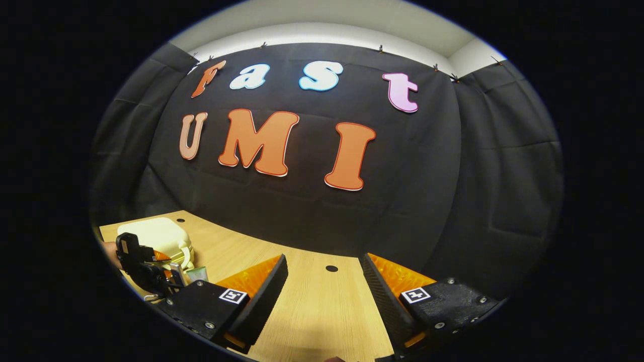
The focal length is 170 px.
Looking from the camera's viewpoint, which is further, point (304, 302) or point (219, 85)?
point (219, 85)

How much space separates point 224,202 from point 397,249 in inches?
35.57

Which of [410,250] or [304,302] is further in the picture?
[410,250]

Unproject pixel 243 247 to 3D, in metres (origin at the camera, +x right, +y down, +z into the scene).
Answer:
(-0.372, 0.320, 0.626)

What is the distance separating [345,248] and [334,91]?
82.1 cm

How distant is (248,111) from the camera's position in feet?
2.08

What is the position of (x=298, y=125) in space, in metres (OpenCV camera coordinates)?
(-0.111, -0.284, 0.632)

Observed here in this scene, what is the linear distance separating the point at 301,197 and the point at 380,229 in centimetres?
38.8

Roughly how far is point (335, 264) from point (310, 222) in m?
0.25

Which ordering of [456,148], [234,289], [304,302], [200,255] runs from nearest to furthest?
[234,289] < [304,302] < [200,255] < [456,148]

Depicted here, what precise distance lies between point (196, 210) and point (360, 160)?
964 mm

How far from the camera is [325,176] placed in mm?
656

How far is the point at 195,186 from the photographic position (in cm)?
70.8

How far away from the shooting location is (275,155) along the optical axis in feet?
2.14

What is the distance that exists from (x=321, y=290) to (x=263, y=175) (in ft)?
1.87

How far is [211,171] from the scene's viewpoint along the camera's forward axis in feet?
2.25

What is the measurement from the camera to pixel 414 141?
61.3 centimetres

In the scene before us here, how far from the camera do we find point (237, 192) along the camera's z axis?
0.70 m

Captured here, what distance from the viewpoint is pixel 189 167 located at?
693 millimetres

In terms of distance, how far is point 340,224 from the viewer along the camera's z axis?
688 mm

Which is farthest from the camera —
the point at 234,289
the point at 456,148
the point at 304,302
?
the point at 456,148

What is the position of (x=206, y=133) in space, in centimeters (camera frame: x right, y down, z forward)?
(-64.1, -31.9, 65.5)
